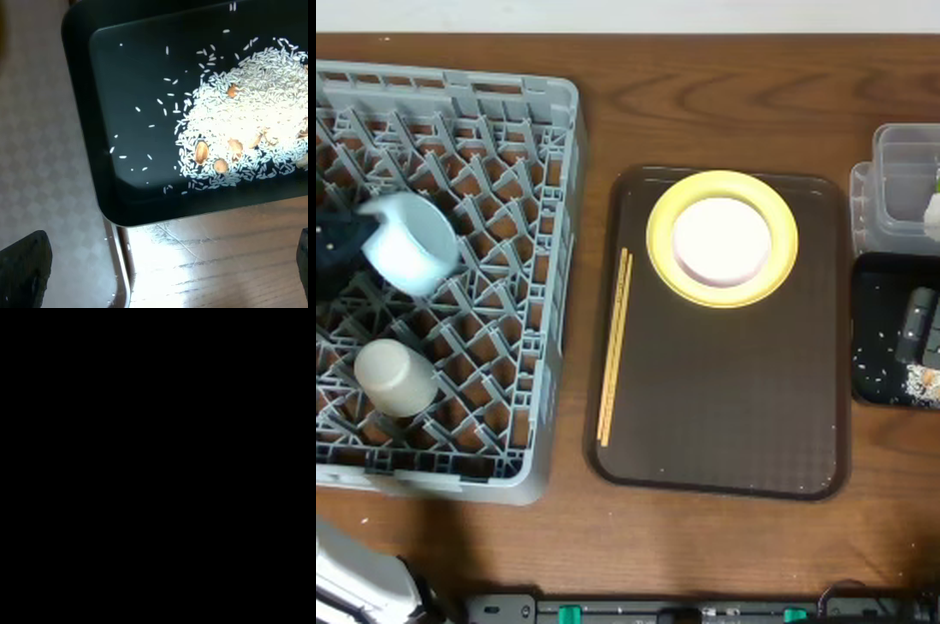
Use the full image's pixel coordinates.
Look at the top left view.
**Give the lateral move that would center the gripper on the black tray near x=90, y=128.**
Left by 6.8 cm.

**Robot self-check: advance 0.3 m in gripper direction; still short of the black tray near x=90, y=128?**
No.

